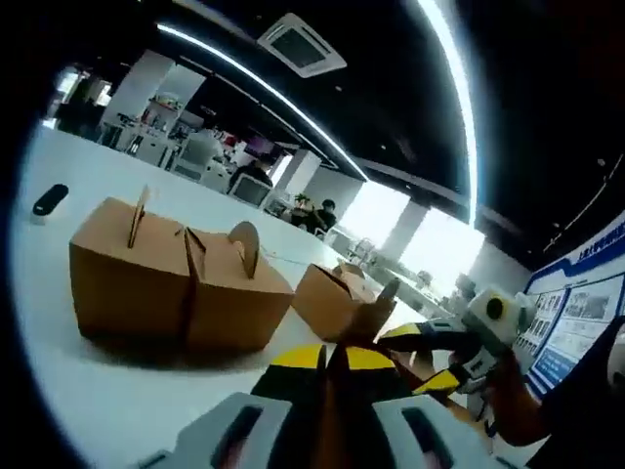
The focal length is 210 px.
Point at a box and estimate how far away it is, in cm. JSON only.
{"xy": [335, 300], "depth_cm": 29.6}
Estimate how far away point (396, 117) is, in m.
2.37
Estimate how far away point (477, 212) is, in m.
3.10
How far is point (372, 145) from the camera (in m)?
3.62
